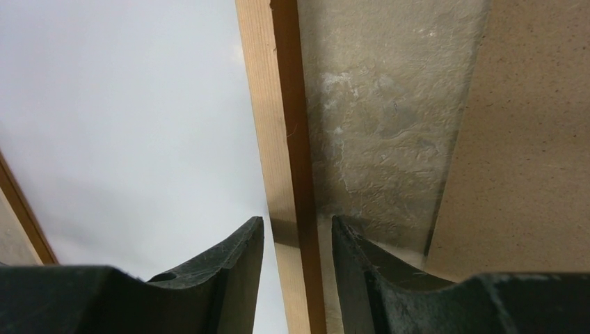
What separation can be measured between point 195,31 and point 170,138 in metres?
0.067

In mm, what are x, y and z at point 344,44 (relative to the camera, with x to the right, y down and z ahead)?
(17, -49, 116)

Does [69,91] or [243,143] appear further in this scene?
[69,91]

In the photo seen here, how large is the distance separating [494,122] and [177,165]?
6.60 inches

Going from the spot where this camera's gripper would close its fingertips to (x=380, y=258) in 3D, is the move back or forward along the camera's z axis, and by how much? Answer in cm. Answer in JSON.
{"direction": "back", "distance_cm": 5.8}

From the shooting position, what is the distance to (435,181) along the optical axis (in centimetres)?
12.2

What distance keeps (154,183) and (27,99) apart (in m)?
0.136

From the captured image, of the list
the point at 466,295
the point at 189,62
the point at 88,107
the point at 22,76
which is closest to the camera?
the point at 466,295

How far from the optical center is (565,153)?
0.322 feet

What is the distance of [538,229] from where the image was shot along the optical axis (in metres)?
0.111

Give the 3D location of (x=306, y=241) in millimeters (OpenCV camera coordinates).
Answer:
(3, 36, 153)

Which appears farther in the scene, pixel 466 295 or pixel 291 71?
pixel 291 71

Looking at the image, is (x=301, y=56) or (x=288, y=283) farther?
(x=288, y=283)

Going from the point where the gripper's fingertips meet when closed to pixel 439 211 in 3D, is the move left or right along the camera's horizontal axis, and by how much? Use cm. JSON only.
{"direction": "right", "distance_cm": 5.9}

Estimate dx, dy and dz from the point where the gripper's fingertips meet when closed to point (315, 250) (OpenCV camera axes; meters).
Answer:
(0.010, 0.016, 0.013)

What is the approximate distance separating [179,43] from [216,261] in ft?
0.378

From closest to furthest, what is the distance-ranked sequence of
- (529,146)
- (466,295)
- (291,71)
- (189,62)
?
(466,295), (529,146), (291,71), (189,62)

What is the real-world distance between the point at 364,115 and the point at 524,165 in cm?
5.9

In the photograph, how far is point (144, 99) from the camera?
0.177 m

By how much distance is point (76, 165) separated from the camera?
244mm

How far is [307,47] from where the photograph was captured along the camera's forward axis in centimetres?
12.2

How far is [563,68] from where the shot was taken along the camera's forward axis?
9.0cm

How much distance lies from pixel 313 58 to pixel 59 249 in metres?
0.376

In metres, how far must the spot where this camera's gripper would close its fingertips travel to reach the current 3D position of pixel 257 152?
0.042

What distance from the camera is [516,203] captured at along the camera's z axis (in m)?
0.111

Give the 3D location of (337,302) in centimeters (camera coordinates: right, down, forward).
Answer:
(2.1, 7.6, 17.6)

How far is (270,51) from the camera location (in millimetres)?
116
